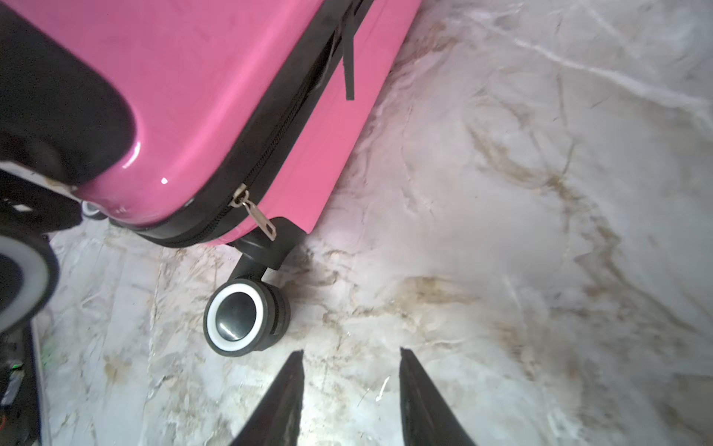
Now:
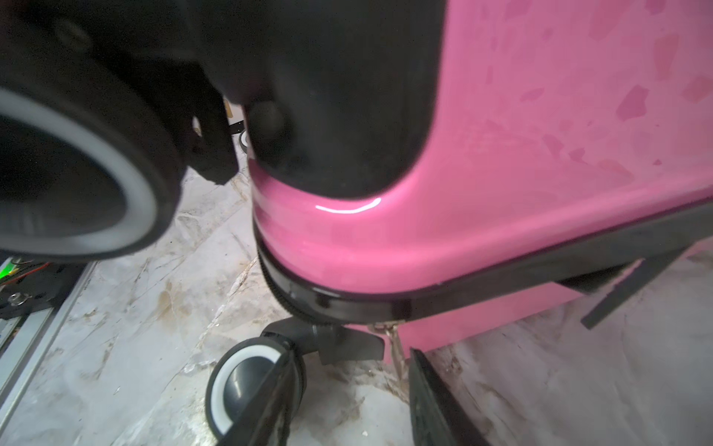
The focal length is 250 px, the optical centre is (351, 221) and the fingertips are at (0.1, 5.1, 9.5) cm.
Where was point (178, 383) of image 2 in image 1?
[149, 407]
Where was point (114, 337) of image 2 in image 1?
[91, 419]
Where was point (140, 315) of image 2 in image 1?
[99, 392]
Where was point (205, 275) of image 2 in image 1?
[127, 330]
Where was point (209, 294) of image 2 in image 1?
[138, 340]
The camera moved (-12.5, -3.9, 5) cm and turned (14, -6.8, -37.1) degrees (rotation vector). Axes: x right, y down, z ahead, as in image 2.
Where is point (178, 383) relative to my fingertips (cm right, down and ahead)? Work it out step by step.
Match in image 1: (149, 407)
Lens distortion: small, but non-square pixels can throw off triangulation
Depth by eye ≈ 20.2 cm
Right of the camera ≈ -14.0 cm
Down from the camera ≈ 12.3 cm
From the fingertips = (right, down, depth) − fingertips = (-14.0, 12.3, 20.2) − (0.1, 5.1, 9.5) = (-14.1, 7.2, 10.7) cm
Between the fingers? no
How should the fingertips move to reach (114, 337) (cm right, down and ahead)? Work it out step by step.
Match in image 1: (91, 419)
Lens distortion: small, but non-square pixels can throw off triangulation
Depth by eye ≈ 23.4 cm
Right of the camera ≈ -22.3 cm
Down from the camera ≈ 10.2 cm
From the fingertips = (right, down, depth) − fingertips = (-22.3, 10.2, 23.4) − (0.1, 5.1, 9.5) = (-22.4, 5.1, 13.9) cm
Between the fingers? no
